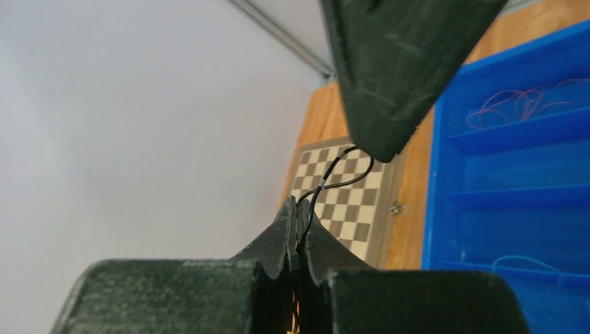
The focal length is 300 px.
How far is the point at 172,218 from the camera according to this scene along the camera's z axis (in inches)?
23.62

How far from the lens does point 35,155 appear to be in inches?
18.79

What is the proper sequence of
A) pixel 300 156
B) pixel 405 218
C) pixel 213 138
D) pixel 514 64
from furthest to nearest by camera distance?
pixel 300 156, pixel 213 138, pixel 405 218, pixel 514 64

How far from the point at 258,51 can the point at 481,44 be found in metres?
0.485

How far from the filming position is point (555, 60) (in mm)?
347

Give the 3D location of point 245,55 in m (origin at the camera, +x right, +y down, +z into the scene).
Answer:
(-0.132, -0.277, 0.724)

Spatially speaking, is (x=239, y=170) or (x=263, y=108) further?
(x=263, y=108)

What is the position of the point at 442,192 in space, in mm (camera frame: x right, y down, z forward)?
(176, 28, 372)

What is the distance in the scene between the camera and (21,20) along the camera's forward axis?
1.569ft

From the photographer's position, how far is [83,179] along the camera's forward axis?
0.515 m

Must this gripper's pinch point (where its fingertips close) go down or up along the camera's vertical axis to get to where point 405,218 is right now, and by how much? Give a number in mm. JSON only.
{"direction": "down", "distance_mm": 59}

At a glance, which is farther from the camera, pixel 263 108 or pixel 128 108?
pixel 263 108

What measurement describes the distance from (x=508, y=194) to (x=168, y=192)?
56.3 cm

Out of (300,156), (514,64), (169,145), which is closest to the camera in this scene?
(514,64)

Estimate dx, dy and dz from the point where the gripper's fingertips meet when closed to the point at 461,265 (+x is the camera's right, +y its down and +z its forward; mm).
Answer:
(182, 90, 186)

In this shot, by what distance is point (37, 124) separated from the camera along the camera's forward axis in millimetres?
482

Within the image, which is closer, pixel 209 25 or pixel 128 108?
pixel 128 108

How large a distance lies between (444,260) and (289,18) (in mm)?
641

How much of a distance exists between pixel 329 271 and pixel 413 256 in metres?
0.416

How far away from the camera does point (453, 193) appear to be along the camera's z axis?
14.32 inches

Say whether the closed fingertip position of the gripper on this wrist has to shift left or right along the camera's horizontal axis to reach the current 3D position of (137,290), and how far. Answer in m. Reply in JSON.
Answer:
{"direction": "left", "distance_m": 0.016}

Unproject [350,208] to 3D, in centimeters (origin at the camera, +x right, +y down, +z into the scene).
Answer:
(8.9, 6.9, 53.7)

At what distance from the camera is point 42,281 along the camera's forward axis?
1.554ft

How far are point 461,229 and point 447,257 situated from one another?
5.5 cm

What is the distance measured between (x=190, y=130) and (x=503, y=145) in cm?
55.5

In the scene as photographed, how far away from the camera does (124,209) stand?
0.549m

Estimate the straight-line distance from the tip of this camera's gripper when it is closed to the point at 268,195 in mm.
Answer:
597
